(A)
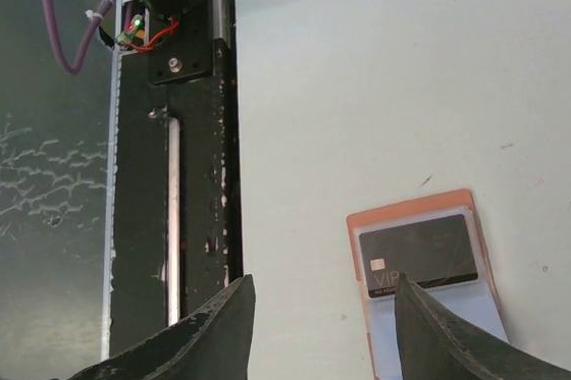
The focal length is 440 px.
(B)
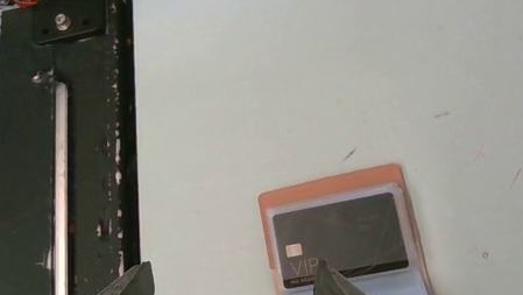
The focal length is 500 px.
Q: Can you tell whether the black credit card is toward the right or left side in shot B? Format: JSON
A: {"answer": "right"}
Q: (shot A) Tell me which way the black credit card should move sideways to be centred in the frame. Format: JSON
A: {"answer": "left"}
